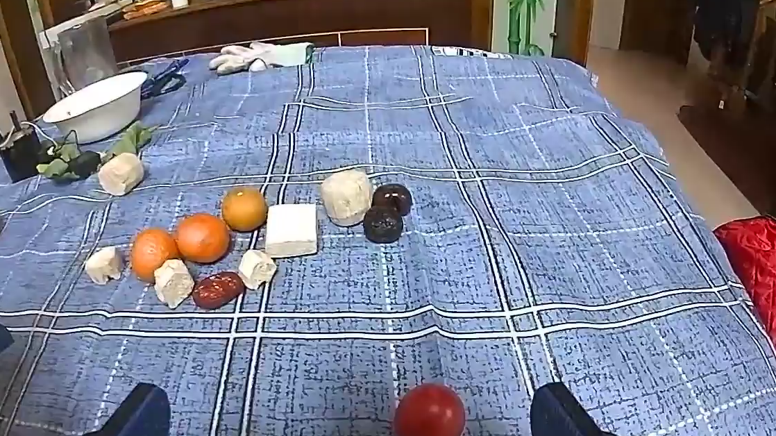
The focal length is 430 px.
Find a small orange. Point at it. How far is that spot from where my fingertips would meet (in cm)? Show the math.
Where the fingertips would meet: at (351, 384), depth ≈ 12.9 cm
Small orange: at (201, 235), depth ≈ 26.4 cm
Ahead = object depth − fingertip depth = 26.4 − 12.9 = 13.5 cm
Right of the fingertips ≈ -9.5 cm
Down from the fingertips ≈ -5.6 cm
Straight-line distance = √(ahead² + right² + down²) = √(13.5² + (-9.5)² + (-5.6)²) = 17.4 cm
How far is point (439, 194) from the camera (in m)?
0.307
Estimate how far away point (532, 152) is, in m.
0.355
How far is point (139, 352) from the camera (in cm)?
22.5
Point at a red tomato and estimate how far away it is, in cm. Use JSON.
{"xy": [429, 420], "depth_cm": 15.9}
